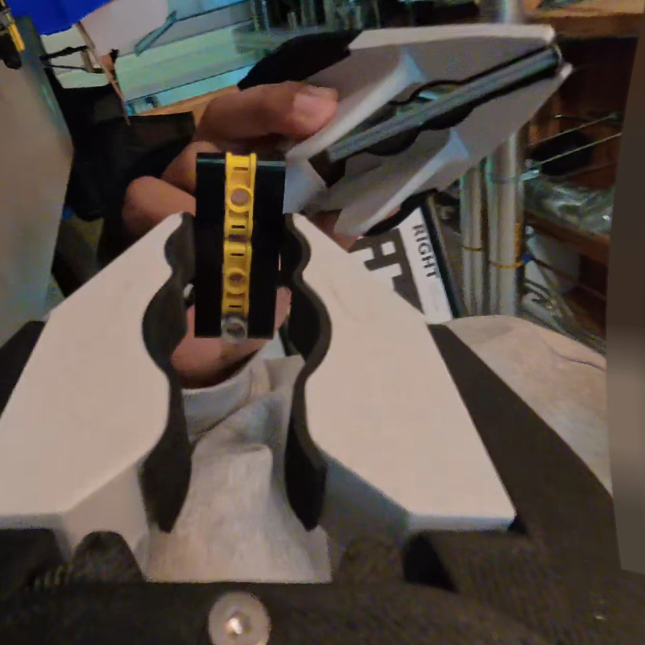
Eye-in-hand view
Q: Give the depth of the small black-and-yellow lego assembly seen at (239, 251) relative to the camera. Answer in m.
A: 0.143 m.
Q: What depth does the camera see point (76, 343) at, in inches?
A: 3.3 in.
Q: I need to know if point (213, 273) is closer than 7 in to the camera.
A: Yep.
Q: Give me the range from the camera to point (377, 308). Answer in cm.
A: 10.0 cm.
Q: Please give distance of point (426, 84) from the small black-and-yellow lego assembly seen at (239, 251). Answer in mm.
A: 83 mm.
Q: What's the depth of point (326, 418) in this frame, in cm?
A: 7.9 cm.
